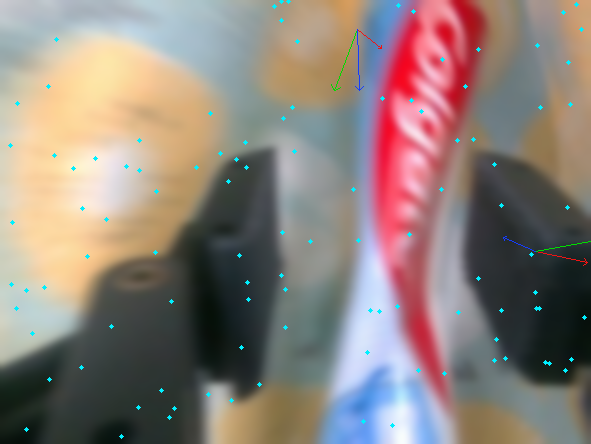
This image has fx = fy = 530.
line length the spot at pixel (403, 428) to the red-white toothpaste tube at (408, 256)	1.2 inches
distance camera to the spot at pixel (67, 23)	6.4 inches
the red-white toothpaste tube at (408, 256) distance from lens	4.0 inches
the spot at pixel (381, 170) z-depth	4.2 inches
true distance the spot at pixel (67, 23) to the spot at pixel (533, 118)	5.9 inches
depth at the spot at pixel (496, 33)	7.3 inches
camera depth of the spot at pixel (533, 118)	7.0 inches
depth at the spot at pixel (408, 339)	3.7 inches
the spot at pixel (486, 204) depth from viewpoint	4.0 inches
